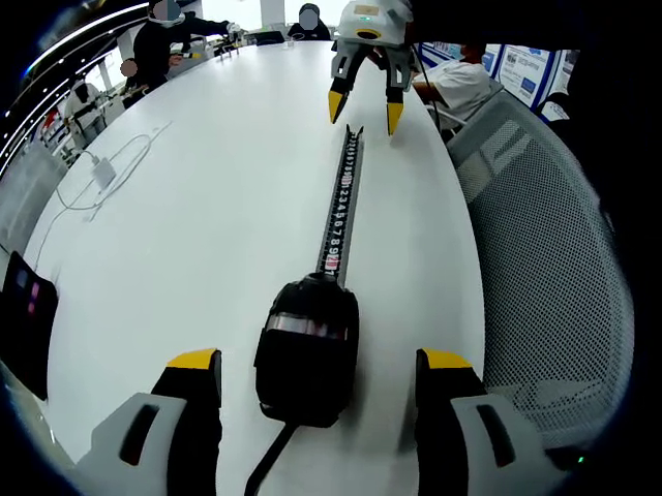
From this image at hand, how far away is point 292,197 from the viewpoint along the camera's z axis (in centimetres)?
23.5

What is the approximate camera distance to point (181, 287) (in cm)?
17.2

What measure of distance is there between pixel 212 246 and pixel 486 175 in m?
0.367

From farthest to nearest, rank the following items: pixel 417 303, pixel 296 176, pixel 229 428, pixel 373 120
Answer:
pixel 373 120 > pixel 296 176 > pixel 417 303 > pixel 229 428

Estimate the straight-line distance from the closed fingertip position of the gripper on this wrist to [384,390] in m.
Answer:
0.066

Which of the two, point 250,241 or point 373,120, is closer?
point 250,241

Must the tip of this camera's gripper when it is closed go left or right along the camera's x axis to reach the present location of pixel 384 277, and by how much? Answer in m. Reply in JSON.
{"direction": "right", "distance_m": 0.048}

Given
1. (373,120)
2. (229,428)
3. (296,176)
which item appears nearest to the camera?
(229,428)

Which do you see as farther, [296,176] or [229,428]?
[296,176]

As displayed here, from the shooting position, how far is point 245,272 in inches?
7.36

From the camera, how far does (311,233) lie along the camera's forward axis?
21.1 centimetres

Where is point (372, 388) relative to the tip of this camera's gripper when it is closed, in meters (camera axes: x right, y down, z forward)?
(0.031, 0.044, 0.025)

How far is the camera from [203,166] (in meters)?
0.258

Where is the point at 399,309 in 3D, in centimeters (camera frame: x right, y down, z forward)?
(6.2, 4.9, 17.5)

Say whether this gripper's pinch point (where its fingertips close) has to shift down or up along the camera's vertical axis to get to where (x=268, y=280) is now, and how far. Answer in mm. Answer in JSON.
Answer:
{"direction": "up", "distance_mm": 34}

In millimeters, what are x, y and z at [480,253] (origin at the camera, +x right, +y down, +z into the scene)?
(200, 2, 235)

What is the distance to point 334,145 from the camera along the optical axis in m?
0.282

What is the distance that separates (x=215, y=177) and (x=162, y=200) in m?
0.082

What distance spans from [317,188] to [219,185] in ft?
0.401

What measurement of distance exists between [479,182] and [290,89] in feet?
1.420

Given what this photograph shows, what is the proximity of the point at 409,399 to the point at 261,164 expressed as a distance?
0.989 feet

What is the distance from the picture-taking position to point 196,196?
230 millimetres

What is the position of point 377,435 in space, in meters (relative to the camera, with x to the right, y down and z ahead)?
(0.038, 0.138, 0.119)

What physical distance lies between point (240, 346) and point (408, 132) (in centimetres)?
37.7

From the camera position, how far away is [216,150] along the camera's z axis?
27.7 centimetres

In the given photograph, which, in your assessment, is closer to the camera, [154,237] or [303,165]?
[154,237]

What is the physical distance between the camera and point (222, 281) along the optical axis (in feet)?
0.589
